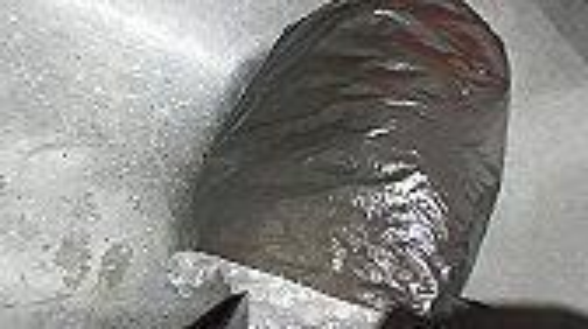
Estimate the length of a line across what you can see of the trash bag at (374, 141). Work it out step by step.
Physical size ≈ 22.0 cm
Opposite edges: (241, 99), (498, 181)
Size in the image = √((498 − 241)² + (181 − 99)²) = 270 px
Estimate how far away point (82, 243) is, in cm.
30.9
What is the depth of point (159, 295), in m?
0.344
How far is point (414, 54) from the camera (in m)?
0.243
